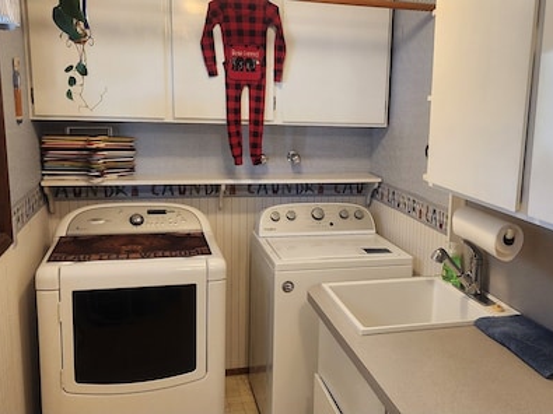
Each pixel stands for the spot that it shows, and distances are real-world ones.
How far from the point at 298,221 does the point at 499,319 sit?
136 centimetres

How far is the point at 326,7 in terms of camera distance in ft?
9.04

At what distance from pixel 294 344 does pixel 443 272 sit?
76 cm

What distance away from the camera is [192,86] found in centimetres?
273

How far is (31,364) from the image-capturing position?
2.47 meters

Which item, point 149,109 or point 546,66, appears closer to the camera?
point 546,66

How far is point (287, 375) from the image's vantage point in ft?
8.53

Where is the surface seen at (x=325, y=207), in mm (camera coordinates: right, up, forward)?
(256, -4, 3000)

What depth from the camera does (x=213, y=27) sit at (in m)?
2.68

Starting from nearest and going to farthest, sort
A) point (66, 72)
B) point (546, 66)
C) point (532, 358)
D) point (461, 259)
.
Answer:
point (546, 66), point (532, 358), point (461, 259), point (66, 72)

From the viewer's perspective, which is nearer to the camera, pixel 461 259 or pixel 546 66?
pixel 546 66

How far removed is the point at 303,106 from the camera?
283cm

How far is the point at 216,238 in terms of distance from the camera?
3.15 m

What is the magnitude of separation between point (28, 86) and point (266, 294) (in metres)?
1.34

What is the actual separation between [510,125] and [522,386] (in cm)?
65

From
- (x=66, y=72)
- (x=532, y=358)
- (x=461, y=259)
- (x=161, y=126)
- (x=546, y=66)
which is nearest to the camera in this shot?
(x=546, y=66)

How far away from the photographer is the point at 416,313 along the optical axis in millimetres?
2240

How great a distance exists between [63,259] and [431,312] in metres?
1.46

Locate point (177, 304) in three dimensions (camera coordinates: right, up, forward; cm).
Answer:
(-39, -39, 240)

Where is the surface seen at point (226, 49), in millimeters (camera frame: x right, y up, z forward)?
(-227, 724, 2708)

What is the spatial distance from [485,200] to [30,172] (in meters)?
1.86

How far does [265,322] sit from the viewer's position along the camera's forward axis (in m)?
2.73

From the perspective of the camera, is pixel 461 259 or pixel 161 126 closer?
pixel 461 259
